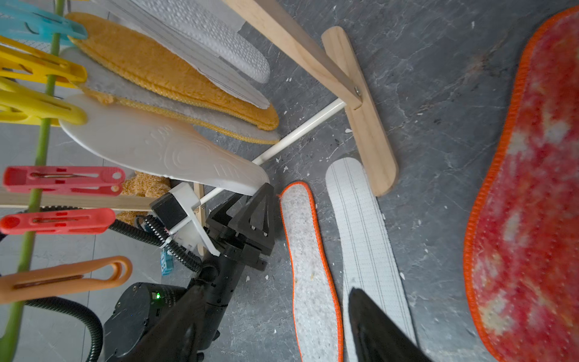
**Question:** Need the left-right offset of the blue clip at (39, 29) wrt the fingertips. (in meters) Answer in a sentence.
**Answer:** The left-right offset of the blue clip at (39, 29) with respect to the end effector is 0.180 meters left.

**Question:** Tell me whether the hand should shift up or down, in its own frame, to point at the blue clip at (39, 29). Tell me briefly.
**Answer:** It's up.

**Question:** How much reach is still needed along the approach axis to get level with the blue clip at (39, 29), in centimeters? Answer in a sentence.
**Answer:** Along the tool axis, the blue clip at (39, 29) sits beyond the tool tip by 11.8 centimeters.

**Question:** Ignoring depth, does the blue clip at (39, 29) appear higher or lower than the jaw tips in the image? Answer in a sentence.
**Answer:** In the image, the blue clip at (39, 29) appears higher than the jaw tips.

